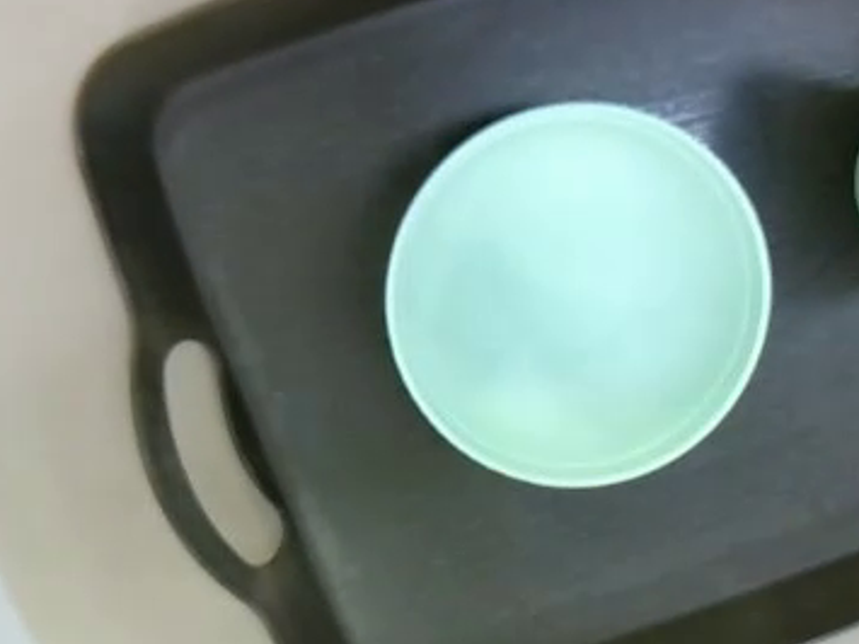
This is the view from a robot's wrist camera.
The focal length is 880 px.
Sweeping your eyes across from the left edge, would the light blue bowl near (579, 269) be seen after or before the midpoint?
After.
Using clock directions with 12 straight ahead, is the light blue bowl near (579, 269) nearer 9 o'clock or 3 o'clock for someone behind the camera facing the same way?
3 o'clock.
